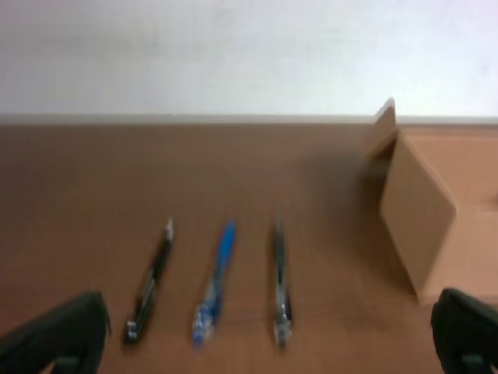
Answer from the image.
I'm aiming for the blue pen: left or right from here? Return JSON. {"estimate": "left"}
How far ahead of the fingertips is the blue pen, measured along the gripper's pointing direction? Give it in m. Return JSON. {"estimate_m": 0.135}
